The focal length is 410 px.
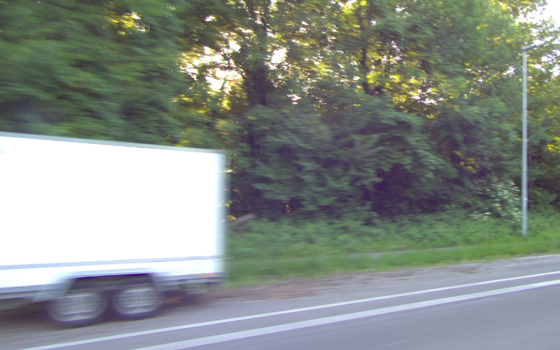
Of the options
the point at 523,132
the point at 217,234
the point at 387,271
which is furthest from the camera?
the point at 523,132

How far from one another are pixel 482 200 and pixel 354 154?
8.37 m

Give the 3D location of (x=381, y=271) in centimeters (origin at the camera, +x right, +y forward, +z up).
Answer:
(225, 877, -204)

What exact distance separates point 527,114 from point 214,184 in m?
22.1

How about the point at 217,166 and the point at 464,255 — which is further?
the point at 464,255

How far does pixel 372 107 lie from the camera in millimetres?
15517

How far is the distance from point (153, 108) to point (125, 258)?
29.2ft

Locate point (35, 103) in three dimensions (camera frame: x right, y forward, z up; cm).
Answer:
(-562, 989, 157)

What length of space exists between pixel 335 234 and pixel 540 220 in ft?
42.5

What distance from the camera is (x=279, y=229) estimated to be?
1377 cm

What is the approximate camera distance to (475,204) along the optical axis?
20111 millimetres

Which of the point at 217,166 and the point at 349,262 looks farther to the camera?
the point at 349,262

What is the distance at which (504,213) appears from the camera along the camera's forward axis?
1922cm

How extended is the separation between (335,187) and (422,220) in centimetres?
483

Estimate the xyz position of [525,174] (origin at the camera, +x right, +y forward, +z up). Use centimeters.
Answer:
(1361, 2168, 5)

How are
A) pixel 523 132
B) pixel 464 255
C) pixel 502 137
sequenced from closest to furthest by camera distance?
1. pixel 464 255
2. pixel 502 137
3. pixel 523 132

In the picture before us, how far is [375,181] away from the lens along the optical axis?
19738mm

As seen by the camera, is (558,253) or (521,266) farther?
(558,253)

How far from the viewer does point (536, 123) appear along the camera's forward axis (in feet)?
72.7

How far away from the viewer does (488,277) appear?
7.64 meters

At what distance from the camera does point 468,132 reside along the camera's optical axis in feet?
56.7

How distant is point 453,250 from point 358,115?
19.4 feet

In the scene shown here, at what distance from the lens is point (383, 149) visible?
54.8 ft
